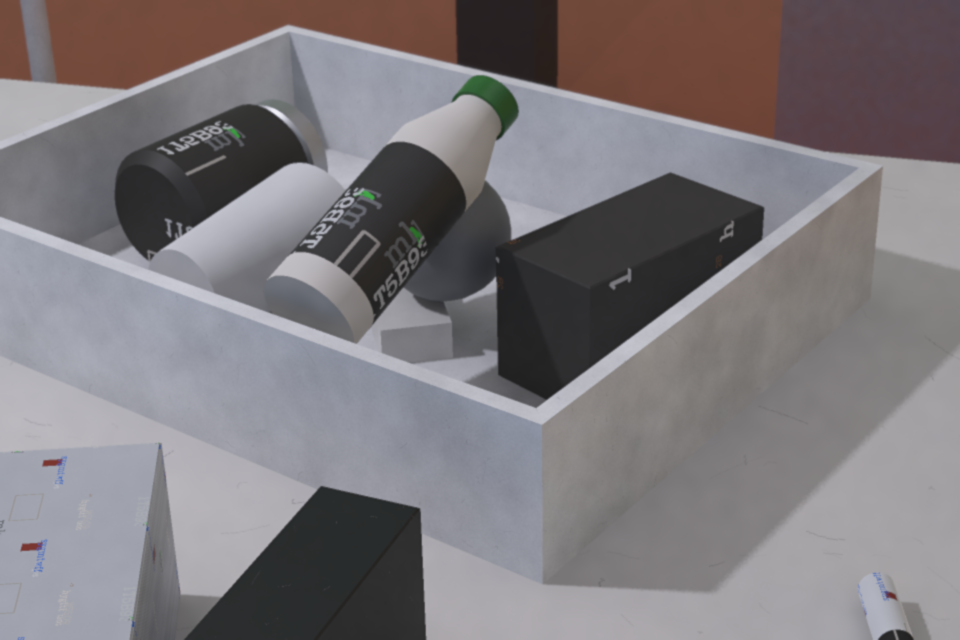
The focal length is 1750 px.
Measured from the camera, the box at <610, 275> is 31 inches away.
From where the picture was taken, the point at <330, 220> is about 30 inches away.
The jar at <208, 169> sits 36 inches from the camera.
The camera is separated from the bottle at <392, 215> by 30 inches.
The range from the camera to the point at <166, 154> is 36 inches.
